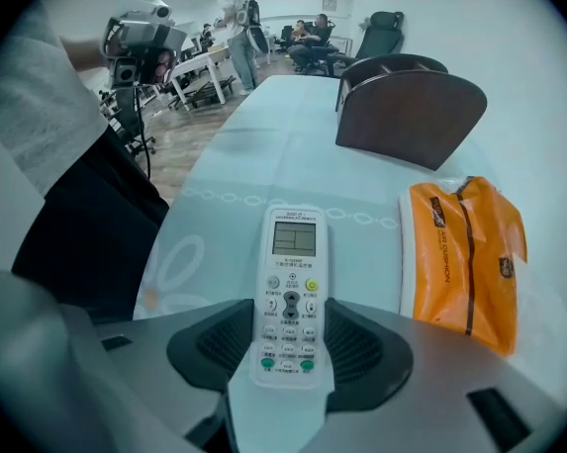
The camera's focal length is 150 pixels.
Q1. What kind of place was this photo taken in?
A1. An indoor office or lab-like room.

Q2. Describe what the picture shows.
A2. A gripper's two dark fingers are on either side of a white remote control on a table with a pale, patterned cover, with a dark brown holder and an orange package nearby and people in the room behind.

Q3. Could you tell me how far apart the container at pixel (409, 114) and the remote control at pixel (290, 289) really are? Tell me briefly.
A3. About 20.0 centimeters apart.

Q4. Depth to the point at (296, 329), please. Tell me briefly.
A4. Roughly 8.8 centimeters from the viewpoint.

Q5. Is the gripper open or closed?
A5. The gripper is open, with a gap between its two dark fingers.

